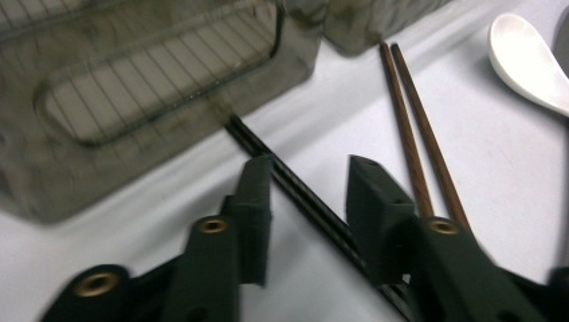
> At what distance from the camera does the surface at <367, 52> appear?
Approximately 18.0 centimeters
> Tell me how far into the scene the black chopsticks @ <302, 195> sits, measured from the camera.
Approximately 13.3 centimeters
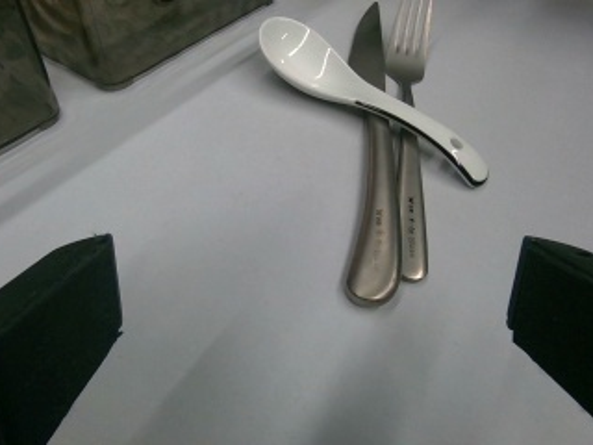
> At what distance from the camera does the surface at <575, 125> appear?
Approximately 22.7 centimeters
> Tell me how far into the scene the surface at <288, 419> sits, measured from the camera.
Approximately 11.5 centimeters
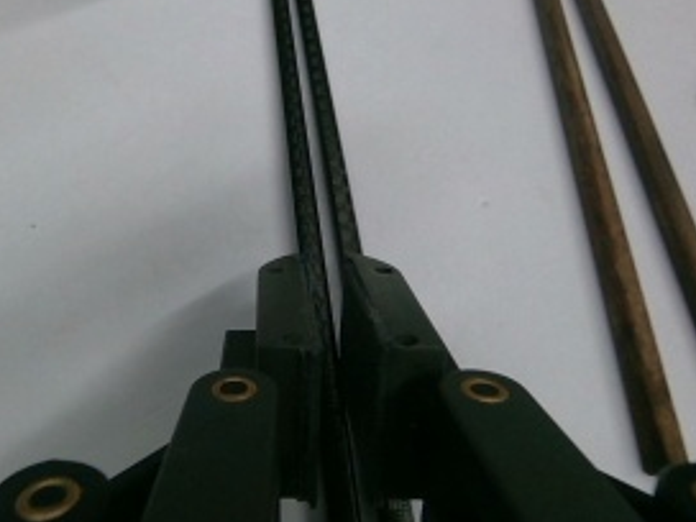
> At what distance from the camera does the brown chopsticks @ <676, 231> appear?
Approximately 15.0 centimeters
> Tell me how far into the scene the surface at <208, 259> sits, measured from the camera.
Approximately 12.0 centimeters
